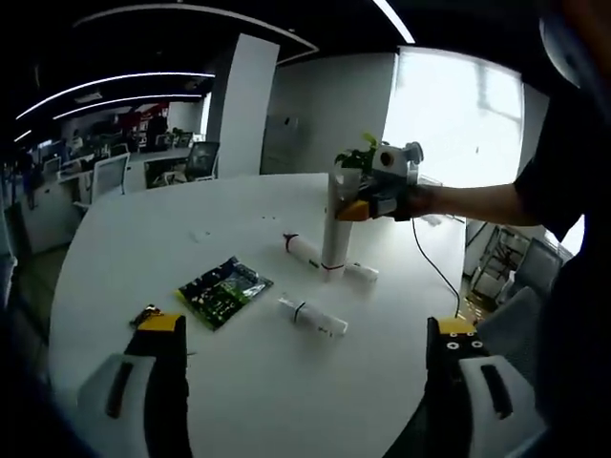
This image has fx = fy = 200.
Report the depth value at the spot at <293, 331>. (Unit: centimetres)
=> That's 29 cm.
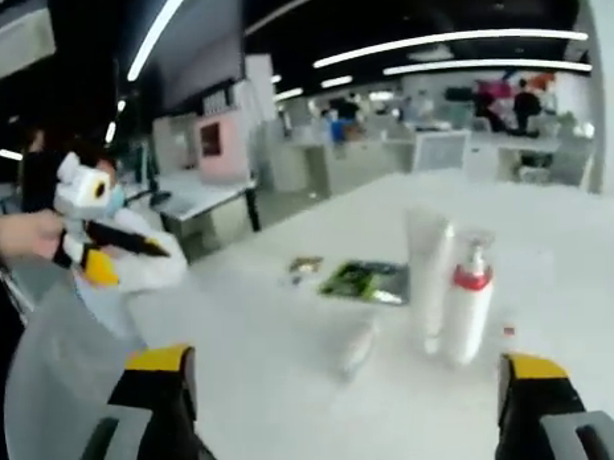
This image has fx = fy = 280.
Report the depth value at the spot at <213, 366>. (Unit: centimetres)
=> That's 35 cm.
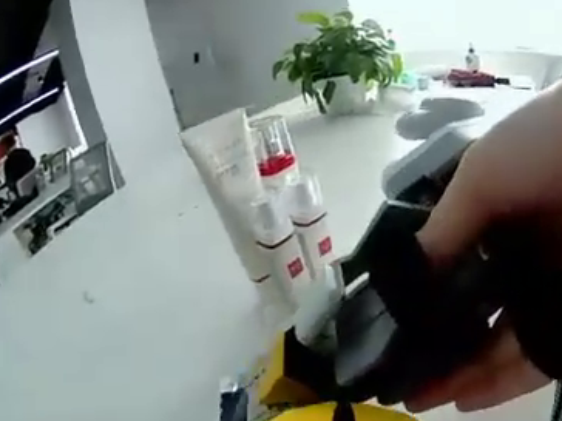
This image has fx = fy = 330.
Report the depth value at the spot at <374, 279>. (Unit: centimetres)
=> That's 11 cm.
